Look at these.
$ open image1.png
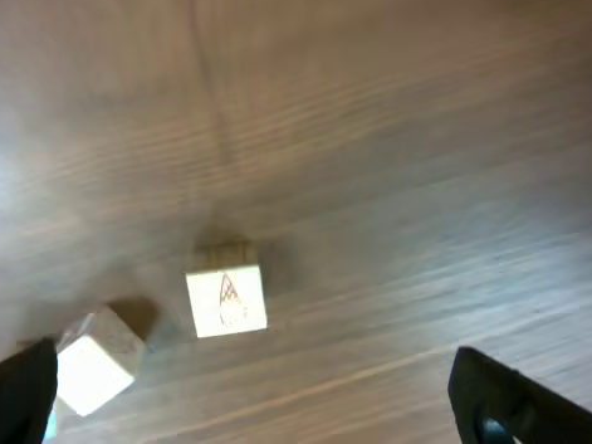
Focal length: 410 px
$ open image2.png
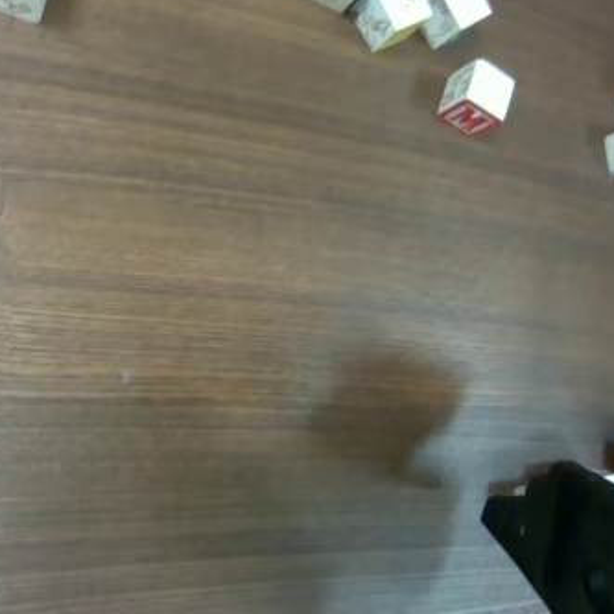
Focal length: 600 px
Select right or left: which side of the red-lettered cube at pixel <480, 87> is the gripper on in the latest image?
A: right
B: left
B: left
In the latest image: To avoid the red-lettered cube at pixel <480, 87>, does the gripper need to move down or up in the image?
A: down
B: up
A: down
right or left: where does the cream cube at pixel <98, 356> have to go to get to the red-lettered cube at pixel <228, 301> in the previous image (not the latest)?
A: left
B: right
B: right
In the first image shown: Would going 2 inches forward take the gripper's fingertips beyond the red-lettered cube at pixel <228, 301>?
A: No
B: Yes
A: No
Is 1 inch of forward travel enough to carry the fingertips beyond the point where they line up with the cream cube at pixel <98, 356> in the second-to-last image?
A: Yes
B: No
B: No
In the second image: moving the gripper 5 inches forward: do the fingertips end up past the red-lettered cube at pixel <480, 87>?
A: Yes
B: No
B: No
